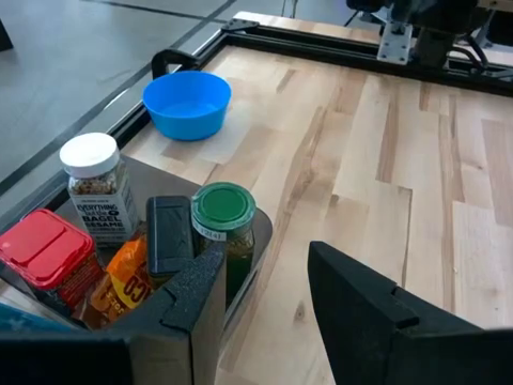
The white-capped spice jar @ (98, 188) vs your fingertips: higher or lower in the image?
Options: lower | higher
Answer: higher
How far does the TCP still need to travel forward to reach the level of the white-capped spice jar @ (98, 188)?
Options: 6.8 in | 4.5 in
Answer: 6.8 in
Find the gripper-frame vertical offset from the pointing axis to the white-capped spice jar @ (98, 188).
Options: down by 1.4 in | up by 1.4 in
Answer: down by 1.4 in
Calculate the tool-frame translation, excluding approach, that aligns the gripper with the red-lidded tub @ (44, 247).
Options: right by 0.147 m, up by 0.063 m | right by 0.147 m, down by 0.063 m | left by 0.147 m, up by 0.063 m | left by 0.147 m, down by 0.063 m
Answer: left by 0.147 m, down by 0.063 m
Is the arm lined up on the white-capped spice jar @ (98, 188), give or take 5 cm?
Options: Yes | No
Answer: No
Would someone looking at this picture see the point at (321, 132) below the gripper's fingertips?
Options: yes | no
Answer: no
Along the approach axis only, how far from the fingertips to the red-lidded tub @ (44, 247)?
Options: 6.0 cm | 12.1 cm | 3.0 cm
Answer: 12.1 cm
